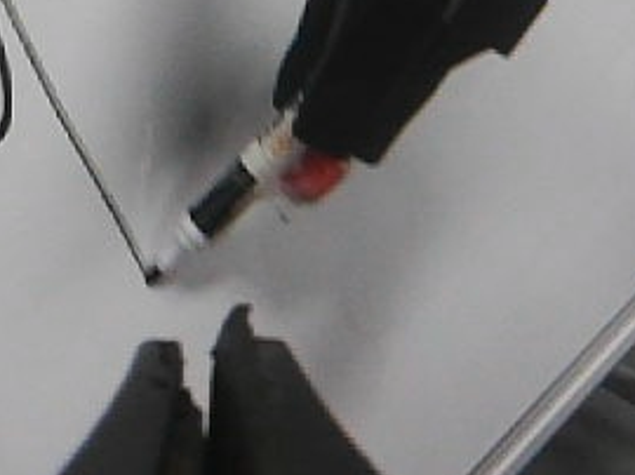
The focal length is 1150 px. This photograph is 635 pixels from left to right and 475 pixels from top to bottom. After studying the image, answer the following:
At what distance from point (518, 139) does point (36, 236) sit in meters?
0.229

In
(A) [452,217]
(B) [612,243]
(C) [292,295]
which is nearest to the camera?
(C) [292,295]

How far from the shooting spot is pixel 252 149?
39.4 centimetres

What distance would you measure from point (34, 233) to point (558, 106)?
0.258 m

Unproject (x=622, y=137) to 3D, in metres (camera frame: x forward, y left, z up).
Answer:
(0.561, -0.144, 0.048)

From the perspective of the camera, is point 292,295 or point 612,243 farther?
point 612,243

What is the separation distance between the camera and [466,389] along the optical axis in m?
0.511

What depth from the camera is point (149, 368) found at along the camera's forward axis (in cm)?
11.6

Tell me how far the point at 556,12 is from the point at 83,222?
25.0 cm

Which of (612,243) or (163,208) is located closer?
(163,208)

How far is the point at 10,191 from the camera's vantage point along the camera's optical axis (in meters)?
0.389

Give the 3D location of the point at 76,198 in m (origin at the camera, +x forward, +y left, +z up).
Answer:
(0.403, 0.085, 0.014)

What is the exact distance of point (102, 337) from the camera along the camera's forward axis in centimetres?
41.0

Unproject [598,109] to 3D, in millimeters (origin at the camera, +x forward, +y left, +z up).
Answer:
(550, -131, 60)

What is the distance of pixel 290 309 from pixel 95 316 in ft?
0.274

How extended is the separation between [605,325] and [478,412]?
9.4 cm

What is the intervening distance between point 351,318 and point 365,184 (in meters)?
0.055

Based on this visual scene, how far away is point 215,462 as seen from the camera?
0.116m

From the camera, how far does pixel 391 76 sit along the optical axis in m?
0.362

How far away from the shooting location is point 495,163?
1.682 feet

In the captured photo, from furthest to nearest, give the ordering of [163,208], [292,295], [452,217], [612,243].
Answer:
[612,243] → [452,217] → [292,295] → [163,208]

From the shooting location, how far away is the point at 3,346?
387 mm

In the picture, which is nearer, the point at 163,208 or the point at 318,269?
the point at 163,208
